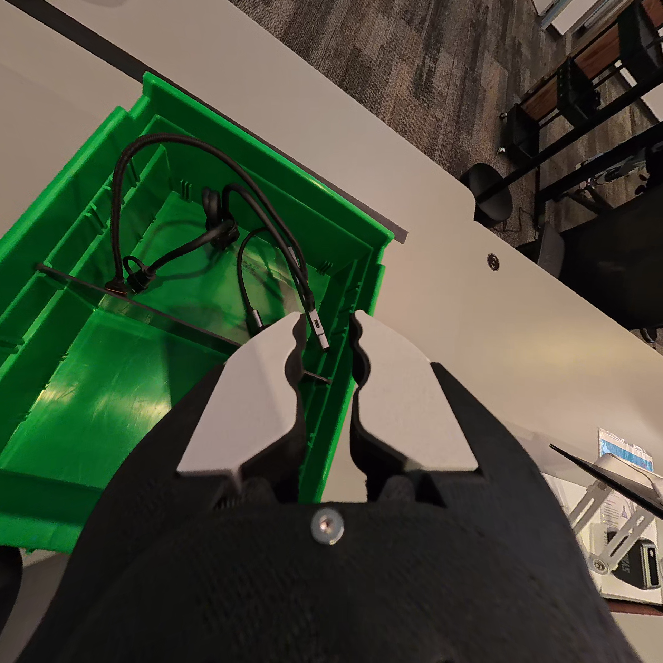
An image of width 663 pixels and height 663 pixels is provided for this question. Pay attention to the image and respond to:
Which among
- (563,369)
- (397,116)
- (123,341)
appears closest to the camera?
(123,341)

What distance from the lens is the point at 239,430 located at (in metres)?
0.072

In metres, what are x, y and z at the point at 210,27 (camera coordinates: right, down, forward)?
(-0.142, -0.356, 0.325)

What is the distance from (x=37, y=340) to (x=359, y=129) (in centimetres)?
43.4

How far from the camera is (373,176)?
0.395 m

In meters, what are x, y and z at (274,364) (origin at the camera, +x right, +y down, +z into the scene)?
(-0.019, 0.011, 0.094)

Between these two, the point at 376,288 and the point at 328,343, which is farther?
the point at 328,343

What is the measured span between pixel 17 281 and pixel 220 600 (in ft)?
0.666

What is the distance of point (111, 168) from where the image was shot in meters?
0.184

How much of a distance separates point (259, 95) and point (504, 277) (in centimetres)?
50.3

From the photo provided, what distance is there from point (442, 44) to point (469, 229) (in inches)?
88.79

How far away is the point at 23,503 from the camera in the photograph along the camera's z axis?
173mm

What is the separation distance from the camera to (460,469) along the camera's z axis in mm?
63

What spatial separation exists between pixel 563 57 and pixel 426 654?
436.4 centimetres

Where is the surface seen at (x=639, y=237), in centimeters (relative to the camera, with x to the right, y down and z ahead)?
(84.1, -25.7, 76.1)

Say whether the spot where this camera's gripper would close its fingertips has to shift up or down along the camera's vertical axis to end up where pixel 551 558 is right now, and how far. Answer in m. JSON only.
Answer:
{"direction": "down", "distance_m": 0.047}

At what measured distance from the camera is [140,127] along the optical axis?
19.4 centimetres

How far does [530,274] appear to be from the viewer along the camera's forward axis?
57.8 centimetres

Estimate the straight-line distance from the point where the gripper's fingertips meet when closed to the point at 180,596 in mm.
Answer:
115

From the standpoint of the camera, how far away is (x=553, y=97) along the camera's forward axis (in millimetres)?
1831

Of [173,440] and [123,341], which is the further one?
[123,341]

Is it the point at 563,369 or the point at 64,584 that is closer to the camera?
the point at 64,584

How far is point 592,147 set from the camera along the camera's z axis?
2593mm

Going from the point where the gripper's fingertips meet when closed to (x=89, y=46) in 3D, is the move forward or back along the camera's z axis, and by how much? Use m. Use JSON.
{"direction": "forward", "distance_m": 0.121}

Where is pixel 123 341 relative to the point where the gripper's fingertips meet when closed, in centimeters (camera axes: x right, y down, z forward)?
(-17.4, 1.5, 9.0)

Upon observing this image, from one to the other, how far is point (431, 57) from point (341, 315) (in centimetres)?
235.6

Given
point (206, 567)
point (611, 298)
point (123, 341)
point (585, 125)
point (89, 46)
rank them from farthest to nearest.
1. point (585, 125)
2. point (611, 298)
3. point (89, 46)
4. point (123, 341)
5. point (206, 567)
